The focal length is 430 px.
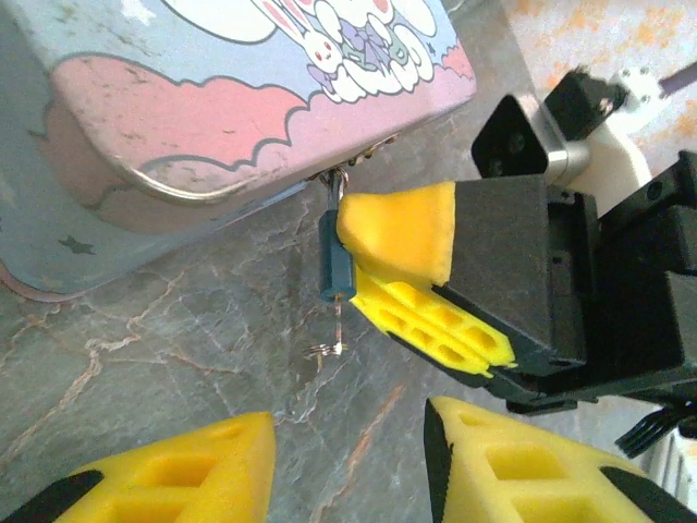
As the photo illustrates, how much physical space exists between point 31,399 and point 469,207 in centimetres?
12.6

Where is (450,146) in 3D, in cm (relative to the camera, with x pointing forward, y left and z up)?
(33.6, -8.4, 9.1)

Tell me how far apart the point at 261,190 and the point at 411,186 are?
0.660 ft

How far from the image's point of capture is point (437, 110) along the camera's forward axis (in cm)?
14.6

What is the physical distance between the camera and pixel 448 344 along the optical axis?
0.450 ft

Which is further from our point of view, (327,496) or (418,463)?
(418,463)

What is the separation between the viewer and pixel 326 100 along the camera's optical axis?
9.9 centimetres

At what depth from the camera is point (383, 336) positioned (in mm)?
206

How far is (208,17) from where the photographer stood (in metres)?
0.079

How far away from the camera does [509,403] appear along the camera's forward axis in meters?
0.167

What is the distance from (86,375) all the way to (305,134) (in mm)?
86

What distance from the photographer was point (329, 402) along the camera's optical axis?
170 millimetres

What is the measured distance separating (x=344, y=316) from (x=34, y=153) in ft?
0.454

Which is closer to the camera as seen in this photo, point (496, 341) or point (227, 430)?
point (227, 430)

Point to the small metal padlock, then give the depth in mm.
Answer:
(332, 260), 127 mm

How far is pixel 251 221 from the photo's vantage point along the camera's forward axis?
169 millimetres

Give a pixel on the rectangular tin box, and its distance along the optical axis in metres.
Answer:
(164,121), 0.067 metres

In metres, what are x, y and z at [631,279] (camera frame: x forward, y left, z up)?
(0.117, -0.079, -0.005)

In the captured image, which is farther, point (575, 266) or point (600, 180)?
point (600, 180)
